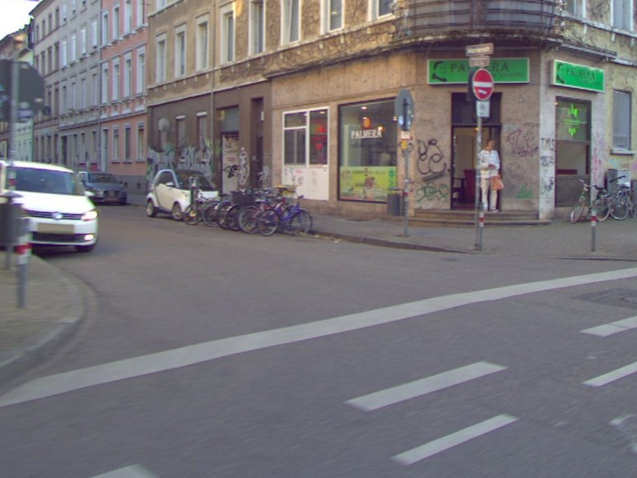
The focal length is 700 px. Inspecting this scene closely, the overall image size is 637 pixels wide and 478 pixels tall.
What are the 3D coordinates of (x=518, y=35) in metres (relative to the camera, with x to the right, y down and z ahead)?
(4.73, -4.62, 16.12)

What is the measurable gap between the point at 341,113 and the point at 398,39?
13.0 ft

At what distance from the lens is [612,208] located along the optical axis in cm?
1832

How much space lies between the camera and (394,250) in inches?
531

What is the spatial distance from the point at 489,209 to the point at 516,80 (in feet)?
10.5

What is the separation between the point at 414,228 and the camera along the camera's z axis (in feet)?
54.0

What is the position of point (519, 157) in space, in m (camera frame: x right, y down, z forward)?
(5.03, -1.96, 17.29)

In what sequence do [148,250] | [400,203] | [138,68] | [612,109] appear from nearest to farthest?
1. [148,250]
2. [400,203]
3. [612,109]
4. [138,68]

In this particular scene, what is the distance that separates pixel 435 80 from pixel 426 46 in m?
0.87

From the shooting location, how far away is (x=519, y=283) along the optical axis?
9264mm

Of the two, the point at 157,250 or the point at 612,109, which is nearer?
the point at 157,250

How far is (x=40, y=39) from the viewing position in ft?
185

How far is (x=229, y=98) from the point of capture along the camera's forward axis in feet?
88.4

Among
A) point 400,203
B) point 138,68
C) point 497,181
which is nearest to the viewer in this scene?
point 400,203

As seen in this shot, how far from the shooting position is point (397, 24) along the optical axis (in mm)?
17600

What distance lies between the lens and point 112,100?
39496mm

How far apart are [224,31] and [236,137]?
4189 mm

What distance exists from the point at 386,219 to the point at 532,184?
388 cm

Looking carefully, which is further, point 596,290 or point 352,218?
point 352,218

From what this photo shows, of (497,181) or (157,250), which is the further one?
(497,181)

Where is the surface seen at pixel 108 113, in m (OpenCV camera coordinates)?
(-12.45, -7.12, 40.94)

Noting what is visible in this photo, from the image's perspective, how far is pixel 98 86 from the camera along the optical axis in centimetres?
4247

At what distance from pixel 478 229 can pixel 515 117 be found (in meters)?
4.41
